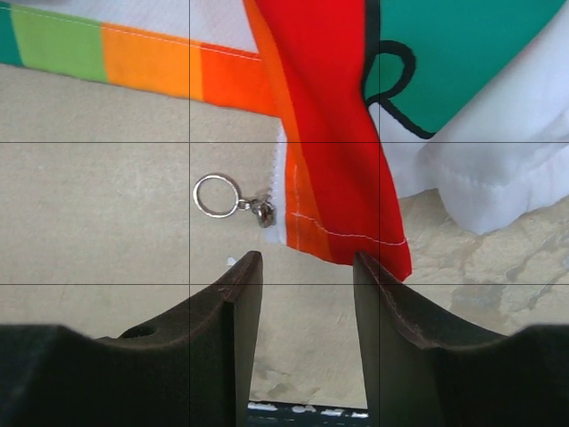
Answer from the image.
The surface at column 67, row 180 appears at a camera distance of 7.2 inches.
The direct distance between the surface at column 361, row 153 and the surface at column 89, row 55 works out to 4.5 inches.
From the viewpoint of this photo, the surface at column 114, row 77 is 6.2 inches away.
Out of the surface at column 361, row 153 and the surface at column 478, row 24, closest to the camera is the surface at column 478, row 24.
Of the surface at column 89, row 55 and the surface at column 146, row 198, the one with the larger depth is the surface at column 146, row 198.
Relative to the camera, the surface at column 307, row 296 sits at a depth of 7.7 inches.
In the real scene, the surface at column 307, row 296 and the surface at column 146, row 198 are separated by 3.6 inches, point to point.
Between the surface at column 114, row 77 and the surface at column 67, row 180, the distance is 2.2 inches.
